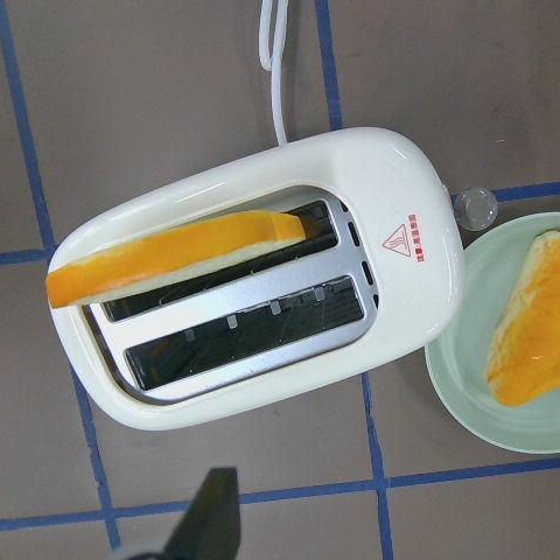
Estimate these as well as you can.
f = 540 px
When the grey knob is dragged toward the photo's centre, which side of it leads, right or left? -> left
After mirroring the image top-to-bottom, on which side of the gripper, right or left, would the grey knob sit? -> right
